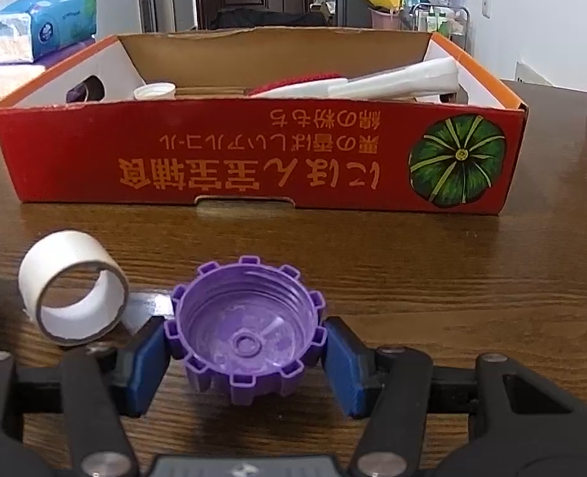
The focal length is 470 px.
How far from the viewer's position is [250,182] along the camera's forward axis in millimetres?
267

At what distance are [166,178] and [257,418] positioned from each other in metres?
0.158

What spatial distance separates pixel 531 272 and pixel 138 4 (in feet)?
11.656

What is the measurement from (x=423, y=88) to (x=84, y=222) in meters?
0.206

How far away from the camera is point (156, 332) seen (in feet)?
0.404

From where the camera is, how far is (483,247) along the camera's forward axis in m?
0.248

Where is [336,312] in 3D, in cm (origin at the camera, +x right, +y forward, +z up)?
(1.9, 20.9, -3.3)

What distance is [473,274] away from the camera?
0.230 metres

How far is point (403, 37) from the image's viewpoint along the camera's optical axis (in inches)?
16.46

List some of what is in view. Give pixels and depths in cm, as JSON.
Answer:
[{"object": "red carton", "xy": [257, 164], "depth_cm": 26.0}]

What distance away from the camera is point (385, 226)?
0.868 feet

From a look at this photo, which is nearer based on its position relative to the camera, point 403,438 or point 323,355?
point 403,438

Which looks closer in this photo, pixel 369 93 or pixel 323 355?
pixel 323 355

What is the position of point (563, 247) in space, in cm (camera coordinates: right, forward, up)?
(16.1, 24.6, -0.7)

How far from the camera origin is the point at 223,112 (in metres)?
0.240

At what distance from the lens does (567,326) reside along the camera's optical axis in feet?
0.642

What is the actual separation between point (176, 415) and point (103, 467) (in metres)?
0.113

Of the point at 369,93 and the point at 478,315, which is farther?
the point at 369,93
